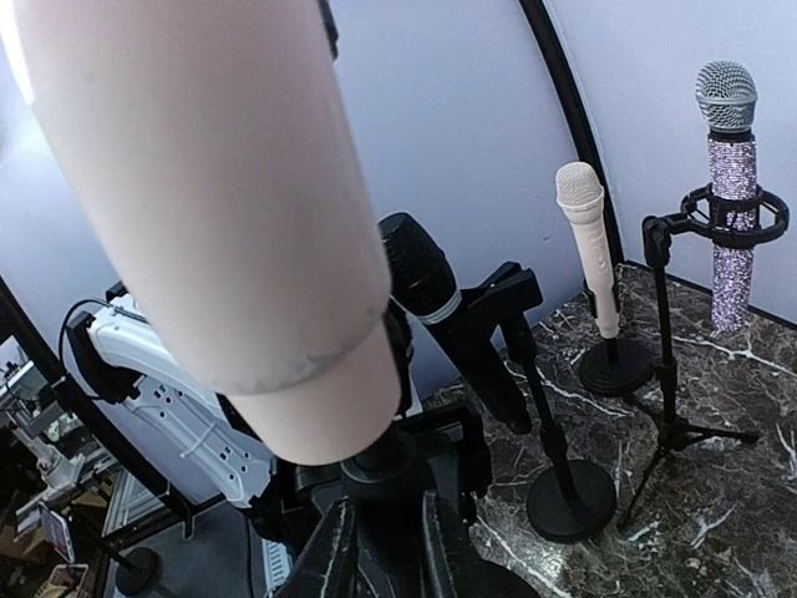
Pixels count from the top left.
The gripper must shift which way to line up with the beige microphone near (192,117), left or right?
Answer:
Left.
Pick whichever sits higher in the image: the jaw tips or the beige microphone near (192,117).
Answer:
The beige microphone near (192,117).
